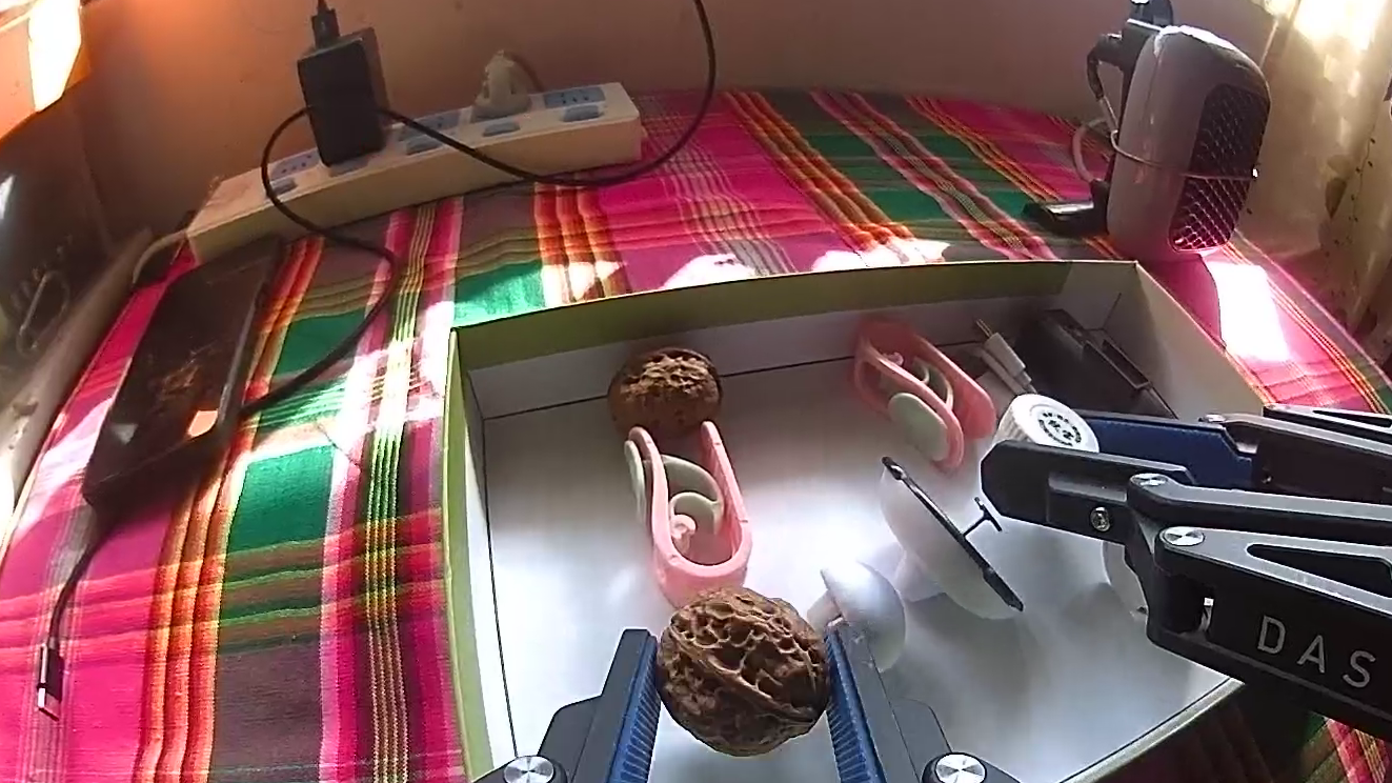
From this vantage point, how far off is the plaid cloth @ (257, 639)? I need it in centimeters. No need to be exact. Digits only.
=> 13
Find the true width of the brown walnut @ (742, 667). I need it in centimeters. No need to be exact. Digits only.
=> 3
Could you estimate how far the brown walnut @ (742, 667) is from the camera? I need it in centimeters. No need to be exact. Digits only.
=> 10
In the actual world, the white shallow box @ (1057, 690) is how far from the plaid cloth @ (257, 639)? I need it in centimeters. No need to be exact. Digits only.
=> 20
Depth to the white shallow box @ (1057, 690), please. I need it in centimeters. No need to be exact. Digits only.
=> 14
